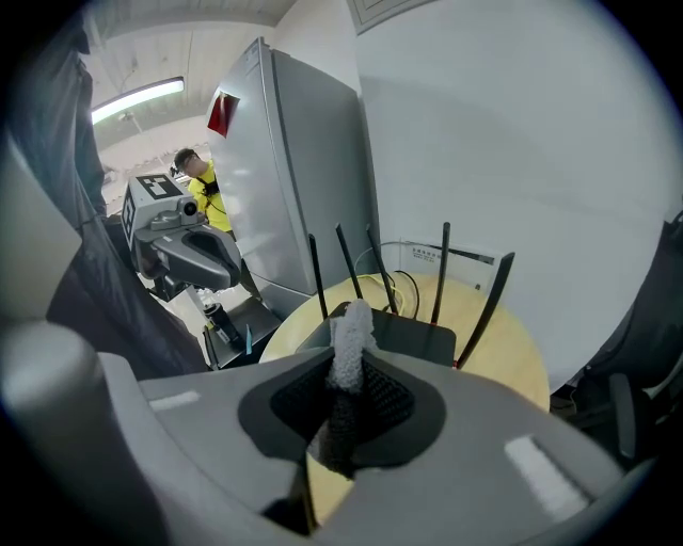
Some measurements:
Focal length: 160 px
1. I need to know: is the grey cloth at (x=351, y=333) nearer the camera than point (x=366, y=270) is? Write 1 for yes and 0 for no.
1
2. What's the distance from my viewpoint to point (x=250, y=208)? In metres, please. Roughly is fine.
0.52 metres
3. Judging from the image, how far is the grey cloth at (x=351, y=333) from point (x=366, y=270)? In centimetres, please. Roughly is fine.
79 centimetres
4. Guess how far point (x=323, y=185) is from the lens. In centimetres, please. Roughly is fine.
50 centimetres
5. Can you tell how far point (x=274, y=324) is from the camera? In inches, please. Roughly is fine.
29 inches
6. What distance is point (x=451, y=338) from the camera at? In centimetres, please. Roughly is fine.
23 centimetres
